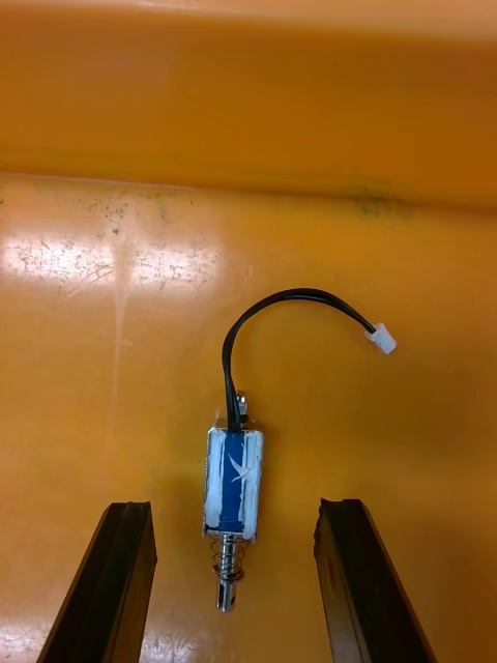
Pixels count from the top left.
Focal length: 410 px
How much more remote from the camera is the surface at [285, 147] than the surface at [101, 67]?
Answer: 1 inch.
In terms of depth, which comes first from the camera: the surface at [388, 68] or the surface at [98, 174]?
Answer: The surface at [388, 68].
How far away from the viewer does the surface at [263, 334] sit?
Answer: 5 inches.
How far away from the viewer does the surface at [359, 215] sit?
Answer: 5 inches.
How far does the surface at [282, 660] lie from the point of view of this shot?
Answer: 5 inches.
